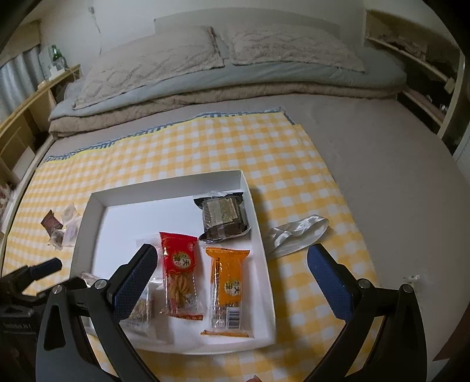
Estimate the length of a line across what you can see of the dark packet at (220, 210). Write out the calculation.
Physical span ~ 7.1 cm
Edge pixels: (219, 195), (224, 239)
Apparent span = sqrt((224 - 219)**2 + (239 - 195)**2) = 44 px
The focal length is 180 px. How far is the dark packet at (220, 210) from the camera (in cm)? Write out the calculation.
Distance from the camera = focal length * physical span / apparent span = 180 * 7.1 / 44 = 29.0 cm
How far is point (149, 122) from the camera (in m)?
0.565
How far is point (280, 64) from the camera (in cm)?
56.7
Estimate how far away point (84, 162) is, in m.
0.426
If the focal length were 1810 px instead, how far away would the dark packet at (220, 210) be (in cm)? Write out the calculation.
Distance from the camera = focal length * physical span / apparent span = 1810 * 7.1 / 44 = 292.1 cm
